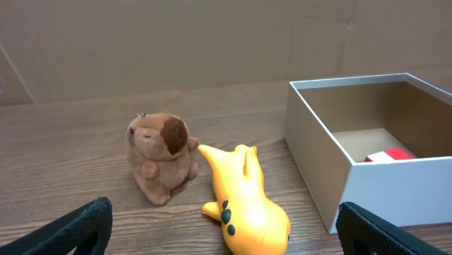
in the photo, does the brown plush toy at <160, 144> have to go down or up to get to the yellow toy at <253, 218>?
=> down
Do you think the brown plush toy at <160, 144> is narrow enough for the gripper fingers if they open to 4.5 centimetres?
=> nope
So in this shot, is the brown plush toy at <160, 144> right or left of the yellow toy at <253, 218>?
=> left
